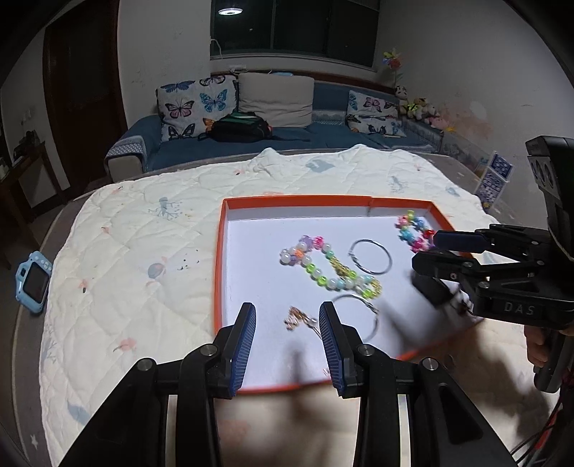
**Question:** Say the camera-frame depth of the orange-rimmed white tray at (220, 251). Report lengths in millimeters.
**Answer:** 184 mm, roughly.

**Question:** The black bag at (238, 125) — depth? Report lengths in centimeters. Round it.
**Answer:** Approximately 120 cm.

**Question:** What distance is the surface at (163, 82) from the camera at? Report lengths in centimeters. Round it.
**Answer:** I'd estimate 117 cm.

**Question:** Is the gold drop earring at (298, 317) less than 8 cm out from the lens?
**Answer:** No.

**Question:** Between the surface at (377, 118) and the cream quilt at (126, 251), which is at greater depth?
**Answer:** The surface at (377, 118), I'd say.

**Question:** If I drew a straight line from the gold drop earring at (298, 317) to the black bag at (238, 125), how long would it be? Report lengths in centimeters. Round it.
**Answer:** Estimated: 136 cm.

